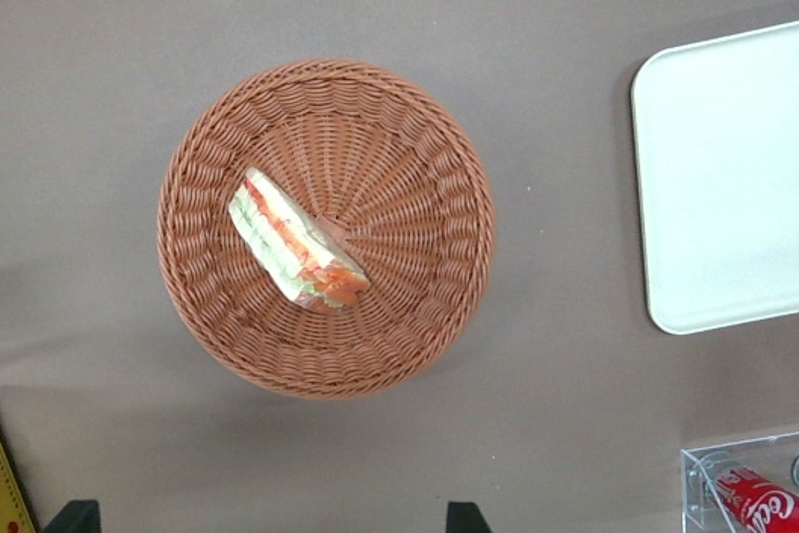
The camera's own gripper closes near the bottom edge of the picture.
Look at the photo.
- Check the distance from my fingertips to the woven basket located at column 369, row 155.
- 42.9 centimeters
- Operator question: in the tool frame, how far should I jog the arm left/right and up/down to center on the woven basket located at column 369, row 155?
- 5.8 centimeters right and 14.1 centimeters up
